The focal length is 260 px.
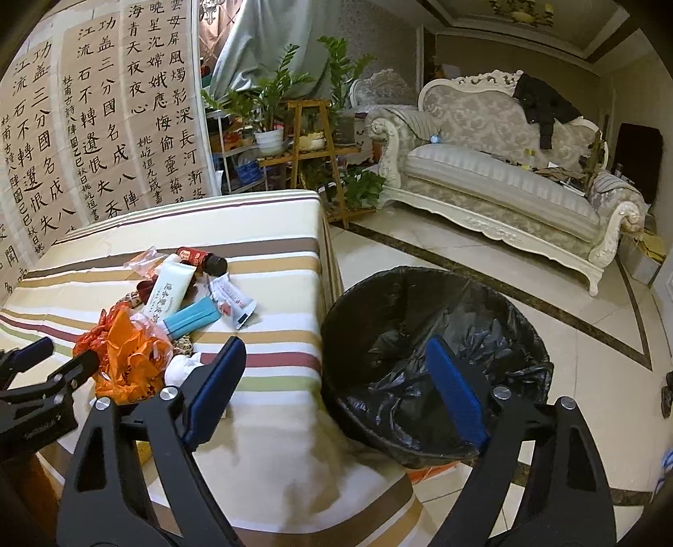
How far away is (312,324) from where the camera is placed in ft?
0.672

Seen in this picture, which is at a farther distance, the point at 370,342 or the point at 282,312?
the point at 370,342

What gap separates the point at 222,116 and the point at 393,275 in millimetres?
1273

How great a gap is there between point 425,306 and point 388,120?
1416mm

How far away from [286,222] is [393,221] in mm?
1357

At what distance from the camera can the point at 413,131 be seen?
1.414m

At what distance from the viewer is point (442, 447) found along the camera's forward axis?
0.189m

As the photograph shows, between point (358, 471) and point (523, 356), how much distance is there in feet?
0.737

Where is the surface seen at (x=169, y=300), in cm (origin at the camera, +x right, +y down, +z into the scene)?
(-14.8, 2.5, 19.4)

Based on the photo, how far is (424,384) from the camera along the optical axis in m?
0.276

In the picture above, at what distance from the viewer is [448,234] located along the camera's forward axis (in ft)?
4.890

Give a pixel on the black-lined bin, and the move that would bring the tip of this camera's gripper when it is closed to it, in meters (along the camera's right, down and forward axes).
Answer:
(397, 351), offset (0.091, 0.084, 0.249)

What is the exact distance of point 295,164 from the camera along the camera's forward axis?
47.18 inches

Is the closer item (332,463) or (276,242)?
(332,463)

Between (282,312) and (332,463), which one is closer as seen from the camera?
(332,463)

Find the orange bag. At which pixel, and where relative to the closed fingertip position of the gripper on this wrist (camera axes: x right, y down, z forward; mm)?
(126, 358), offset (-141, 21, -6)

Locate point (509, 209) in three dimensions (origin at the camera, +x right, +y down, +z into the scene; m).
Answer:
(0.955, -0.347, 1.180)

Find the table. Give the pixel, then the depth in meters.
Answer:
(274,261), 0.270 meters

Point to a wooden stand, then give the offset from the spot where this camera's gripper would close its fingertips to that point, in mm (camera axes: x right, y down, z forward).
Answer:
[300,133], offset (-191, -745, 1053)

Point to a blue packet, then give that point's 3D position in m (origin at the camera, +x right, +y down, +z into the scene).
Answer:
(192, 320), at (-0.121, 0.040, 0.190)

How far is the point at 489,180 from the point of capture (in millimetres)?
1157

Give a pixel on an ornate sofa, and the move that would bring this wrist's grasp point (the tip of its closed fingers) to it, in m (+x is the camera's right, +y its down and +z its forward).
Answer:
(505, 177), offset (0.901, -0.546, 0.983)

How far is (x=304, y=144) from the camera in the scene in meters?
1.183
